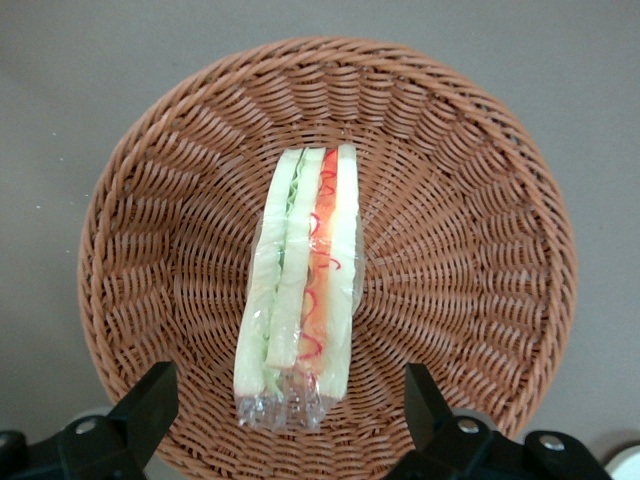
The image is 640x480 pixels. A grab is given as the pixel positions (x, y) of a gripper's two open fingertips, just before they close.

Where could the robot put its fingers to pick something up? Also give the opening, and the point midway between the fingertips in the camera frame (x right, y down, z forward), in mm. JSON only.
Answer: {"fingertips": [[214, 322], [378, 336]], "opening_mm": 77, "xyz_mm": [-12, 39, 181]}

